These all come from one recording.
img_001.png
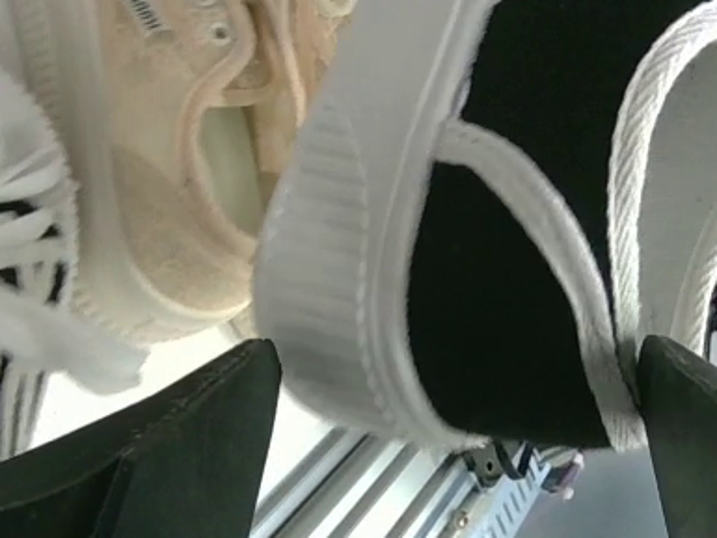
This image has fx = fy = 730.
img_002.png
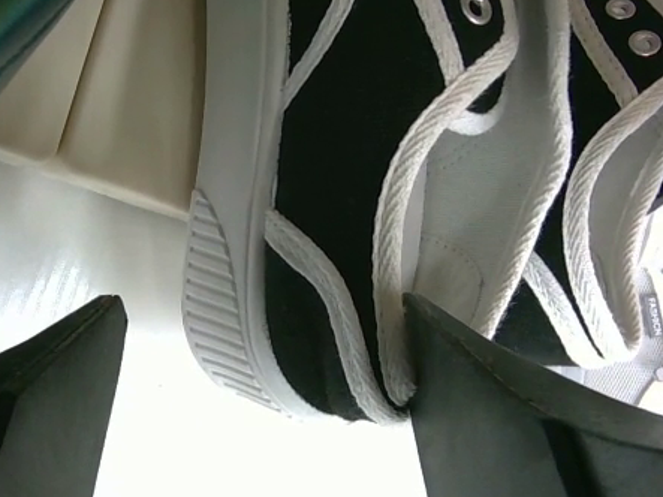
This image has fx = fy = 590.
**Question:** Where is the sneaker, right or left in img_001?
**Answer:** Right.

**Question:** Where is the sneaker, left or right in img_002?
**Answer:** Right.

